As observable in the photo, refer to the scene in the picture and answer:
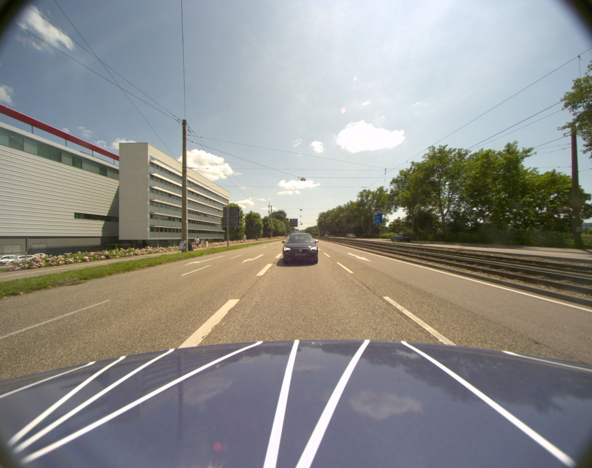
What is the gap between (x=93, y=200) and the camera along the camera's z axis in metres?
55.6

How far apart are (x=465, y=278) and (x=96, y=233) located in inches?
3071

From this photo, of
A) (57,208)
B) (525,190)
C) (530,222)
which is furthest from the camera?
(57,208)

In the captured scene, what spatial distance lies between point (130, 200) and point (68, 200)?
12863mm

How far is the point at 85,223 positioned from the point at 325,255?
68.7 metres

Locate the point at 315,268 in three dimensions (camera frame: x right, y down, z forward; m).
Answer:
(0.86, 1.54, 9.95)

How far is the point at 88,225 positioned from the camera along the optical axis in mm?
54526

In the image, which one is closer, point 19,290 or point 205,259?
point 19,290

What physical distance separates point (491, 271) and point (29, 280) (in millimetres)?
18850

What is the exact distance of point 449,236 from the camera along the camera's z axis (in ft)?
111

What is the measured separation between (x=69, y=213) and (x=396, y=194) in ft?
252

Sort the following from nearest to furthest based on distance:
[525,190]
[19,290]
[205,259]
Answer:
[19,290], [205,259], [525,190]

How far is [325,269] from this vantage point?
954 centimetres

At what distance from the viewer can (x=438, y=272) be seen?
8.32 metres

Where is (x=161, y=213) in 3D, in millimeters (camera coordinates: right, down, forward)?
(-36574, -6020, 55871)

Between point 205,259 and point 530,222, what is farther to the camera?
point 530,222

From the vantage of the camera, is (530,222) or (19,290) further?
(530,222)

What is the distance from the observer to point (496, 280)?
7173 millimetres

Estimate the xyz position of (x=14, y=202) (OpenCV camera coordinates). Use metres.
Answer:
(-55.11, -6.56, 40.47)

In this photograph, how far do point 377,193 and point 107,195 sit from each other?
8173 cm

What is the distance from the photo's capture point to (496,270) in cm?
896

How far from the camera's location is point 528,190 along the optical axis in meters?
24.9

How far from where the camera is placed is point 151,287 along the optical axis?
7170 millimetres
